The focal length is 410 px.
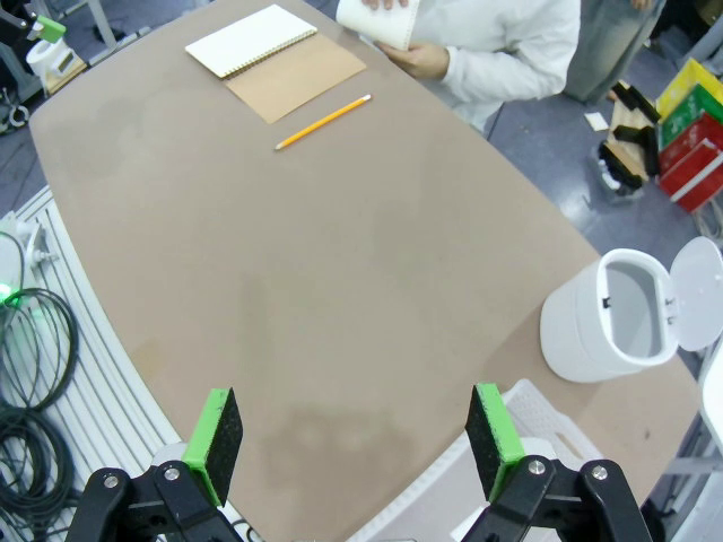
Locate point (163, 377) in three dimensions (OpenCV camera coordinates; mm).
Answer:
(-239, 117, 446)

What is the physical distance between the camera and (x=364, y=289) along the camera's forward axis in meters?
0.50

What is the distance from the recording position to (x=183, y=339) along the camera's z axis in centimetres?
46.4

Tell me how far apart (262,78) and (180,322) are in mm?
417

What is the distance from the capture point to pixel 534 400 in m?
0.40

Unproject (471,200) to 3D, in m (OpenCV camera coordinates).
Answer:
(0.156, -0.113, 0.563)

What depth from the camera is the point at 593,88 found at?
1.77m

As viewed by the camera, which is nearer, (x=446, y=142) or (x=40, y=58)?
(x=446, y=142)

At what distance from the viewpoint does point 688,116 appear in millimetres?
1622

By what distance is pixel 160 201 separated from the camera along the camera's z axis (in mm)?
524

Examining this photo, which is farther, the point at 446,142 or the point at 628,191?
the point at 628,191

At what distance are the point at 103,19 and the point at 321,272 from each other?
2.15m

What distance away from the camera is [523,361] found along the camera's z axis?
489 mm

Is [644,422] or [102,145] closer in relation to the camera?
[644,422]

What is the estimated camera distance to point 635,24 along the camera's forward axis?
125.6 centimetres

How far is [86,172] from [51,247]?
9.07 inches

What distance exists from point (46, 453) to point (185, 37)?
2.643ft
